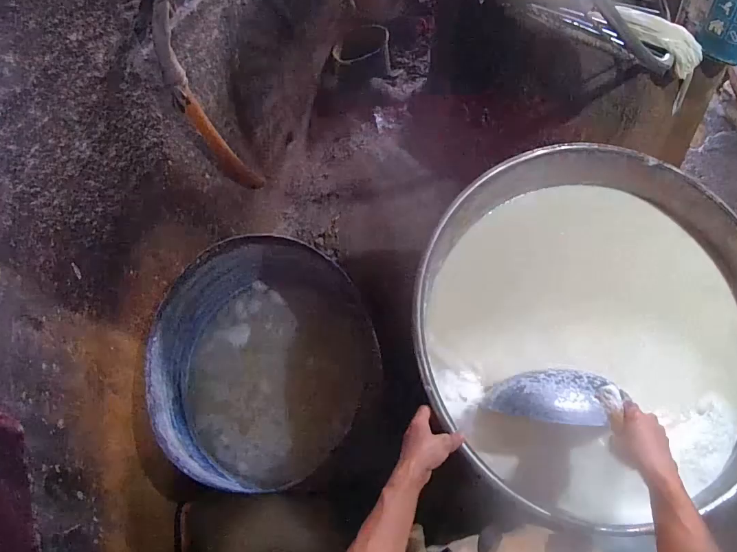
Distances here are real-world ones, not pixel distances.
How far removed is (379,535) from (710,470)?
2.049 feet

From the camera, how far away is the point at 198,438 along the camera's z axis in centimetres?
97.8

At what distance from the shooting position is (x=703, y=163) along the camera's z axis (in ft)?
5.411

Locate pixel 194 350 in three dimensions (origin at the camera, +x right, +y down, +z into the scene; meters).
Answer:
(-0.500, 0.199, 1.106)

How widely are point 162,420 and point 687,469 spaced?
1109 millimetres

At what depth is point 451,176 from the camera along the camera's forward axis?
166.9 cm

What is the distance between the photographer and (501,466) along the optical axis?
24.70 inches

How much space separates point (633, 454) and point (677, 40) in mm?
1061

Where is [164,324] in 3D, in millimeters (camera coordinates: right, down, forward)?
(-533, 119, 991)

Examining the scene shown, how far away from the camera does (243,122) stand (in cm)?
141.2

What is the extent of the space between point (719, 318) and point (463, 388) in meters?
0.582

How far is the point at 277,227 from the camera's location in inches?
67.28

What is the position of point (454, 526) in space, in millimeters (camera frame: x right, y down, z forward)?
(108, 395, 575)

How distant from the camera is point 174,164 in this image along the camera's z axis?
1.076 metres

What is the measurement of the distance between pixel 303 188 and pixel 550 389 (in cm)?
141.6

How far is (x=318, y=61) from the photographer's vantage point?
5.943ft

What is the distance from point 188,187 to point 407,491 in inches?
41.04

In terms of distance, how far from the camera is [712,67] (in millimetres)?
862
